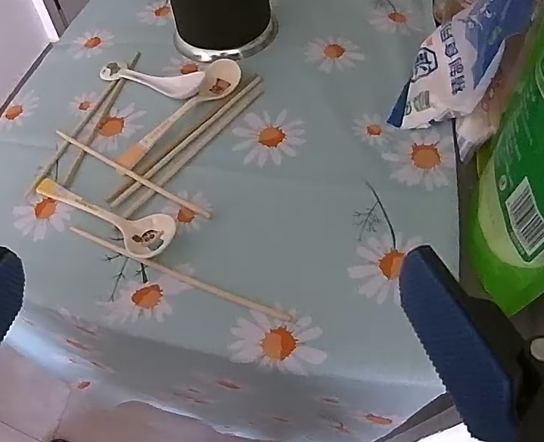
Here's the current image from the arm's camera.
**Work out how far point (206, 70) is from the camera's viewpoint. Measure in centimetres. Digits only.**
43.8

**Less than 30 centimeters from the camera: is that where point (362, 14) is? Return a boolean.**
False

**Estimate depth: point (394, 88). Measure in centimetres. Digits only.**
42.3

